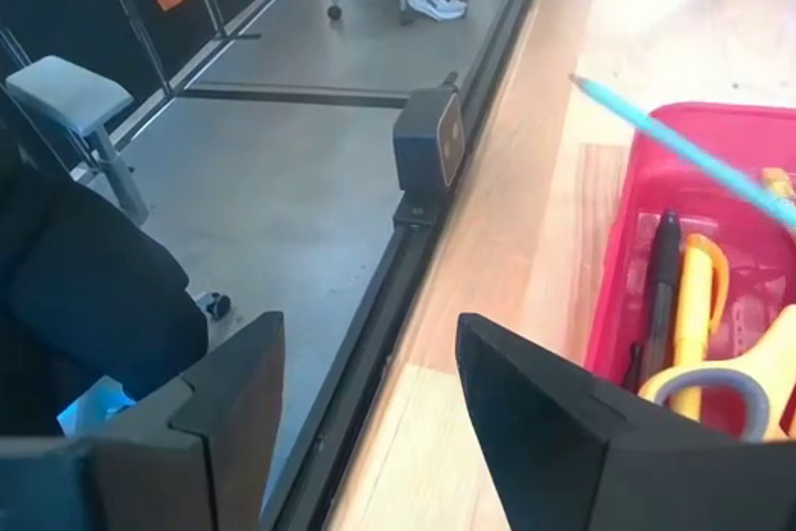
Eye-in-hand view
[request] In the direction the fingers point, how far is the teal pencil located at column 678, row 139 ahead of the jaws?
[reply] That'd be 15.9 centimetres.
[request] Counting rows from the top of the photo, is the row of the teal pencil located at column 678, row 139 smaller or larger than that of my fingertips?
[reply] The row number is smaller for the teal pencil located at column 678, row 139.
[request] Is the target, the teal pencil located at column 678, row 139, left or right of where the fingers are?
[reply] I'd say right.
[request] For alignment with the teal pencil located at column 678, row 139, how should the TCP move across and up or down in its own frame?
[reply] Move the gripper 16.5 centimetres right and 2.6 centimetres up.
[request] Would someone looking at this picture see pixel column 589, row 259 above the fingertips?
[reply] Yes.
